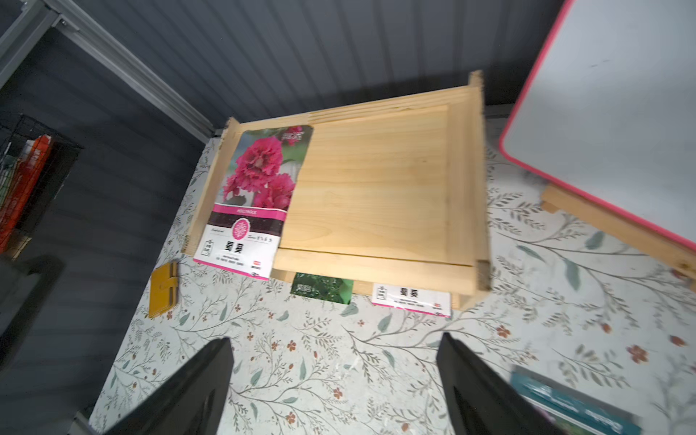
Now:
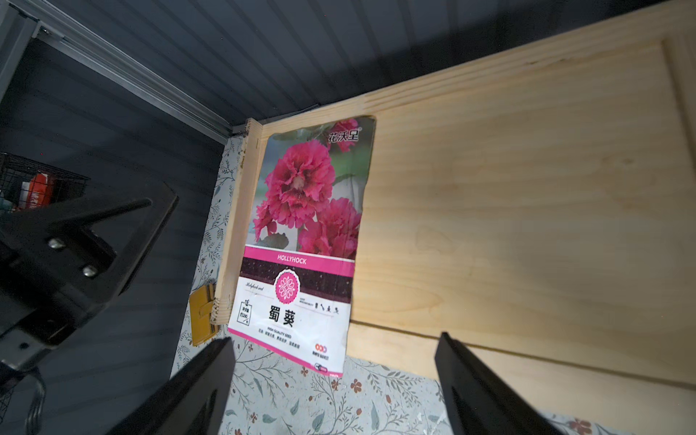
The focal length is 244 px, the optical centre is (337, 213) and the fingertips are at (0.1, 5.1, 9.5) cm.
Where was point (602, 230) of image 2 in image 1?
[408, 194]
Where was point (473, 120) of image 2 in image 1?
[364, 134]
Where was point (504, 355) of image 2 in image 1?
[357, 257]
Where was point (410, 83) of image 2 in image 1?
[336, 109]
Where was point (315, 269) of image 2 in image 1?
[261, 216]
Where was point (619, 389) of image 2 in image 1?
[400, 266]
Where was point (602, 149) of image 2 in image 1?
[415, 154]
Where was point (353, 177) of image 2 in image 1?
[294, 161]
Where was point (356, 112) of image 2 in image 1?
[302, 122]
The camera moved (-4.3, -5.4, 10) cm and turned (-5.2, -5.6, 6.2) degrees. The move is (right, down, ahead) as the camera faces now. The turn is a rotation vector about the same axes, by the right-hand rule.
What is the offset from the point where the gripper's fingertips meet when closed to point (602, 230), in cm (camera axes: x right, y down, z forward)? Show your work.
Match in image 1: (408, 194)
Lens distortion: small
Without the rotation = (408, 194) rotated by (5.2, 5.6, -6.2) degrees = (432, 161)
Parallax in x = 432 - 602 = -170 px
Pixels from centre = 432 - 337 = 95 px
Depth = (focal length × move right - pixels from centre × move ahead) / parallax = (244 × (-4.3) - 95 × 10) / (-170) = (-1049.2 - 950) / (-170) = -1999.2 / (-170) = 11.8 cm
Right of the camera = (x - centre x) × depth / focal length = (602 - 337) × 11.8 / 244 = 12.8 cm
Down from the camera = (y - centre y) × depth / focal length = (230 - 213) × 11.8 / 244 = 0.8 cm
Offset = (right, down, depth) - fingertips = (12.8, 0.8, 11.8) - (0.1, 5.1, 9.5) = (12.7, -4.3, 2.3) cm
Would the fingertips close on that exact spot? no
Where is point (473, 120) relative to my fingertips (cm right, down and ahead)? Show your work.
Match in image 1: (364, 134)
Lens distortion: small
Without the rotation = (364, 134) rotated by (5.2, 5.6, -6.2) degrees = (379, 103)
Parallax in x = 379 - 473 = -94 px
Pixels from centre = 379 - 337 = 42 px
Depth = (focal length × move right - pixels from centre × move ahead) / parallax = (244 × (-4.3) - 42 × 10) / (-94) = (-1049.2 - 420) / (-94) = -1469.2 / (-94) = 15.6 cm
Right of the camera ≈ 8.7 cm
Down from the camera ≈ -5.5 cm
Offset = (right, down, depth) - fingertips = (8.7, -5.5, 15.6) - (0.1, 5.1, 9.5) = (8.6, -10.6, 6.1) cm
Would the fingertips close on that exact spot? no
